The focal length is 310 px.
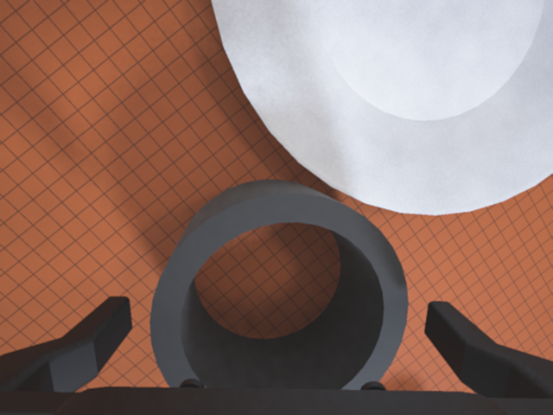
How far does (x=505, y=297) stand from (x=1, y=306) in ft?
0.88

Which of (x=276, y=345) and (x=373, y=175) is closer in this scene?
(x=373, y=175)

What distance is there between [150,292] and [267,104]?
0.347ft

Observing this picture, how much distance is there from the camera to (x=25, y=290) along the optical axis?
14.5cm

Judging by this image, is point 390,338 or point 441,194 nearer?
point 390,338

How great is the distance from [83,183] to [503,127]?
0.20 m

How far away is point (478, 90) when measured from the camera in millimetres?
156

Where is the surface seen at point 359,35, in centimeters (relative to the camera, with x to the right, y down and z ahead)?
(3.8, -7.8, 14.3)

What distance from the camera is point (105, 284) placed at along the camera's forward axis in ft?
0.49

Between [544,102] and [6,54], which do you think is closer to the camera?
[6,54]

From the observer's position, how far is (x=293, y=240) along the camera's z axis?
161 mm

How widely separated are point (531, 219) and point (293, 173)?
0.14 metres

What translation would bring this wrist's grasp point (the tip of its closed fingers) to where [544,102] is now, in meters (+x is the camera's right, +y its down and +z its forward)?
(0.131, -0.090, 0.044)

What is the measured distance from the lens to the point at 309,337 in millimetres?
161

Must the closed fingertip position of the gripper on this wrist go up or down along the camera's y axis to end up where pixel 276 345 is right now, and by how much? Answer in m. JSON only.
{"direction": "down", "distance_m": 0.033}

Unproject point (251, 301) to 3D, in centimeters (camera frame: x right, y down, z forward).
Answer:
(-1.3, 4.9, 16.4)

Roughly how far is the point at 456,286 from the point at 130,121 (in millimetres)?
193

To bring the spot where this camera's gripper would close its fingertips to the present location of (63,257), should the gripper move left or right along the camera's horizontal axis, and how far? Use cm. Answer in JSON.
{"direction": "left", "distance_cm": 9.9}

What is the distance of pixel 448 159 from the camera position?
152mm

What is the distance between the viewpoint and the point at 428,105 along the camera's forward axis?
6.05 inches

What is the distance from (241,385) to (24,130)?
5.56 inches

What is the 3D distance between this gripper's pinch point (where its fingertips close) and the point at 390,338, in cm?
4.8

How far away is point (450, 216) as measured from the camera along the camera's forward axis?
172 millimetres

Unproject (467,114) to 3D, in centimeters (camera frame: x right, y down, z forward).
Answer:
(9.6, -4.7, 15.7)

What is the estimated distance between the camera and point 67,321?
0.496 ft
